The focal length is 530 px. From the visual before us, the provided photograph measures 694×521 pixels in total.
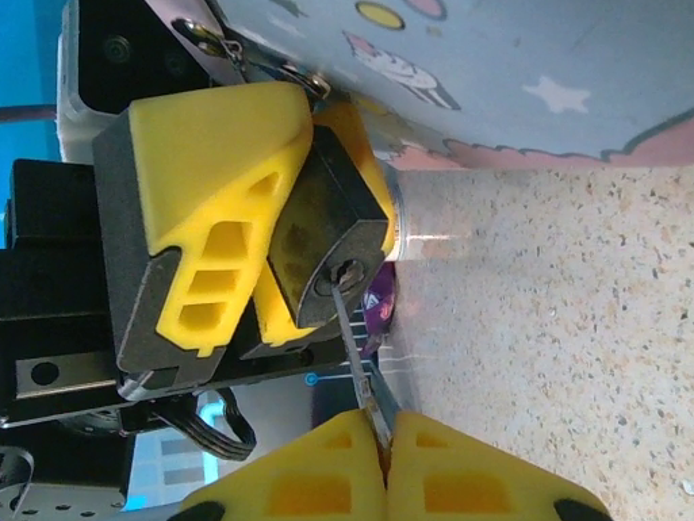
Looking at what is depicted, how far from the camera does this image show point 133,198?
0.344ft

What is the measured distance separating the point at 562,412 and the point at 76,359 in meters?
0.17

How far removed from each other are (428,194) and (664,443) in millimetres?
269

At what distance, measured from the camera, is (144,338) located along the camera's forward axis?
0.386ft

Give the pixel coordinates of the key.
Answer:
(353, 347)

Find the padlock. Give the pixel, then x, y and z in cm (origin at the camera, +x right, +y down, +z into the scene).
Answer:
(330, 253), at (-0.3, -0.1, 9.7)

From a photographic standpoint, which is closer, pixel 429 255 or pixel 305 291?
pixel 305 291

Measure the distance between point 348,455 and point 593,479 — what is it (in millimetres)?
151

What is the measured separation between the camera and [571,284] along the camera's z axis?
19.4 centimetres

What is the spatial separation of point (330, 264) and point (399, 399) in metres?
0.49

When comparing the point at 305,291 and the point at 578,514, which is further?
the point at 305,291

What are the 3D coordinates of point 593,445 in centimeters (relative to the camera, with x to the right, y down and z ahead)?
(8.8, 6.7, 18.6)

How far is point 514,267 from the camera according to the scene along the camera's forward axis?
0.801 feet

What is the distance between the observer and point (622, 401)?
0.17m

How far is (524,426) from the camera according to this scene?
0.24 meters

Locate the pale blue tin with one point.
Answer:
(594,38)

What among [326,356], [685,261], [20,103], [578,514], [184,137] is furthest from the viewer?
[20,103]

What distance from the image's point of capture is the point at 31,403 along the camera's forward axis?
0.14 metres

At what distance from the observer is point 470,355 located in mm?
319

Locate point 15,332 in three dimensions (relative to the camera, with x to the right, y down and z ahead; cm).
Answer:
(-8.3, 1.8, 13.8)
